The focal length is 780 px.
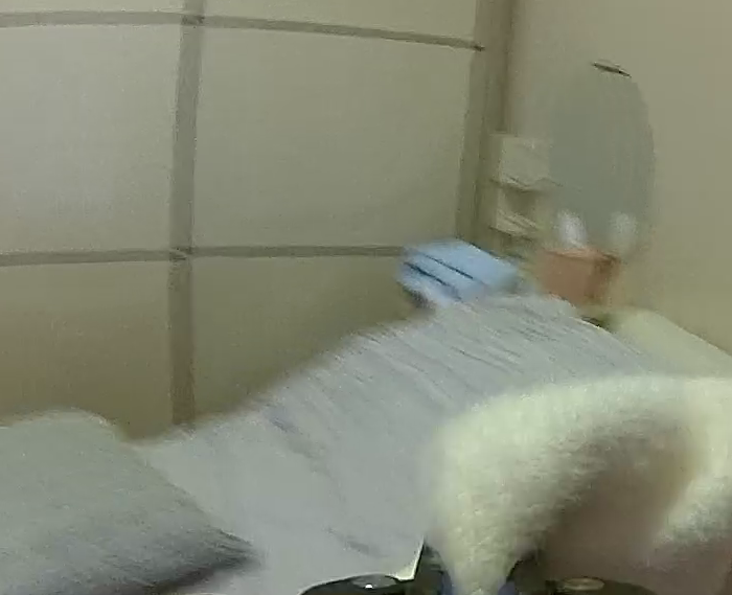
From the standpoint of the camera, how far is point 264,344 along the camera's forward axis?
2105 mm

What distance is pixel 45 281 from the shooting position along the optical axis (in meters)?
1.929

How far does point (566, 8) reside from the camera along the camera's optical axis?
1.822 meters

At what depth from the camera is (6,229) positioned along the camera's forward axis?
1878mm

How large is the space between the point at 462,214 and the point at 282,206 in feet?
1.625

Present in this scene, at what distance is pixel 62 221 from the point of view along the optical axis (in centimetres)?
191.3

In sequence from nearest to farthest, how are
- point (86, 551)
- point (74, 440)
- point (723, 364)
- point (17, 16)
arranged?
point (86, 551)
point (74, 440)
point (723, 364)
point (17, 16)

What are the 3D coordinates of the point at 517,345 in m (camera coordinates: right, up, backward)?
(0.231, -0.073, -1.178)

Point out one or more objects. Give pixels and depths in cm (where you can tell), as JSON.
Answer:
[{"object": "white wardrobe", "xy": [183, 107], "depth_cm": 193.8}, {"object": "bed", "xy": [350, 410], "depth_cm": 114.4}, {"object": "grey pillow", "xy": [47, 526], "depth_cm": 81.4}, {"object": "fluffy white garment", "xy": [707, 463]}]

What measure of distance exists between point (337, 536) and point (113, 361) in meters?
1.256

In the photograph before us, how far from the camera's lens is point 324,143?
2.037 m

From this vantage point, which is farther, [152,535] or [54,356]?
[54,356]

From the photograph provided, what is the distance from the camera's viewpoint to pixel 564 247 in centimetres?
176.0

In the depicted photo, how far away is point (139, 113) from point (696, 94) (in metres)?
1.329

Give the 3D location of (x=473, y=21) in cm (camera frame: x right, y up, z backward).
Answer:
(27.6, 76.6, -204.7)

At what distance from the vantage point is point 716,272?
1.348 m

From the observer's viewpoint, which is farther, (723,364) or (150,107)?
(150,107)

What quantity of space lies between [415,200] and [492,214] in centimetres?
21.3
